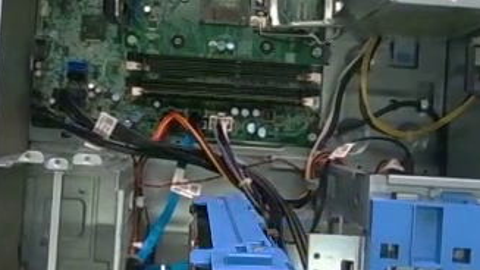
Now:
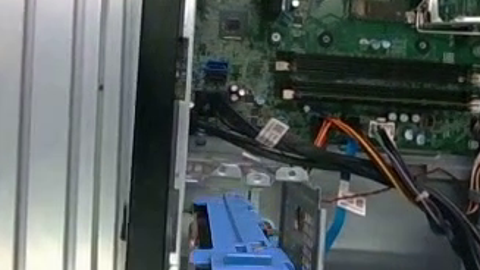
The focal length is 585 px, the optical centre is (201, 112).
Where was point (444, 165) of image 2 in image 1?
[286, 155]
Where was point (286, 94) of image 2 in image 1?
[135, 91]
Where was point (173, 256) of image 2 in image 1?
out of view
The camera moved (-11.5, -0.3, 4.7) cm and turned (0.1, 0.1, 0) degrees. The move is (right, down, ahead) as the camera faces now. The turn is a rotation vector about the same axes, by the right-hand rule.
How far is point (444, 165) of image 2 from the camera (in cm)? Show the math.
Same point in image 1: (286, 155)
Lens distortion: small
Without the rotation = (286, 155) rotated by (-0.1, -0.1, 0) degrees = (285, 156)
Disparity in x = 285 - 444 = -159 px
Pixels from centre = 285 - 201 = 84 px
Depth = (focal length * move right - pixels from centre * move ahead) / disparity = (585 * (-11.5) - 84 * 4.7) / (-159) = (-6727.5 - 394.8) / (-159) = -7122.3 / (-159) = 44.8 cm
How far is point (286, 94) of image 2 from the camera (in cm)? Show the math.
Same point in image 1: (135, 91)
Lens distortion: small
Without the rotation = (135, 91) rotated by (-0.1, -0.1, 0) degrees = (134, 92)
Disparity in x = 134 - 286 = -152 px
Pixels from centre = 134 - 201 = -67 px
Depth = (focal length * move right - pixels from centre * move ahead) / disparity = (585 * (-11.5) - (-67) * 4.7) / (-152) = (-6727.5 - (-314.9)) / (-152) = -6412.6 / (-152) = 42.2 cm
